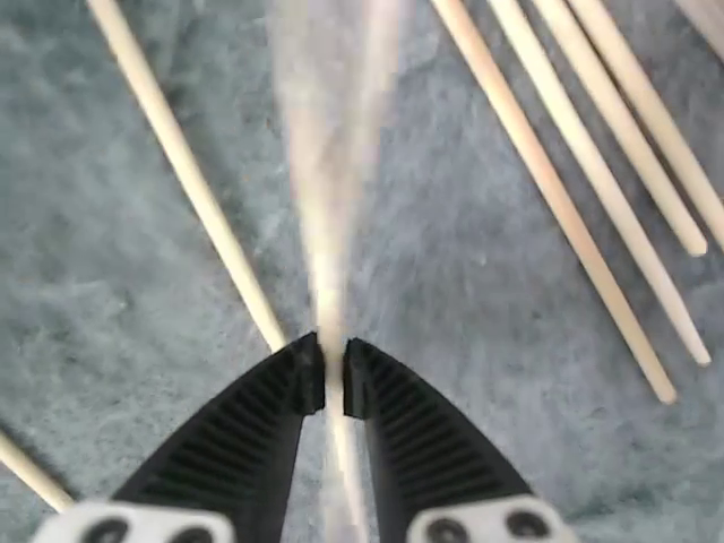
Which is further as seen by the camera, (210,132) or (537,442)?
(537,442)

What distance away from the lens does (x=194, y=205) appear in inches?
5.52

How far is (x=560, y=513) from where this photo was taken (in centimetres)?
18.7

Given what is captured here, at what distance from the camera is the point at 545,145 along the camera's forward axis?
13.9cm

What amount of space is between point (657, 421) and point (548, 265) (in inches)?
2.87

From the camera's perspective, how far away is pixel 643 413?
17.3 cm

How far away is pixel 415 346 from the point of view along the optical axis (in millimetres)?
160

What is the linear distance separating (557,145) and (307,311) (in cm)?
8.5

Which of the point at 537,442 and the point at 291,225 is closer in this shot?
the point at 291,225

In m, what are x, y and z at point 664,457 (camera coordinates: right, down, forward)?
(0.102, 0.065, 0.180)

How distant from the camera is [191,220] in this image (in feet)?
0.466

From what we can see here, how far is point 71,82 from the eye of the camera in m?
0.128

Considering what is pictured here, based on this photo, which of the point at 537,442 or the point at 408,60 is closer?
the point at 408,60

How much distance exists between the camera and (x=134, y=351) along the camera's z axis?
0.156 metres

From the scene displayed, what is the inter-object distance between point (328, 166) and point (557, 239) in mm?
69

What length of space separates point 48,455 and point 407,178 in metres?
0.148

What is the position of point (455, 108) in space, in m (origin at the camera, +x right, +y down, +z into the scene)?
(0.022, -0.043, 0.134)

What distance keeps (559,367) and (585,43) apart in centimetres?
9.6

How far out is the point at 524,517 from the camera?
0.076m

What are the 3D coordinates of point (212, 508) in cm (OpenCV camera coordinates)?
(-2.5, 3.7, 8.0)

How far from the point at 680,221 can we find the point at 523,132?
5.3 cm
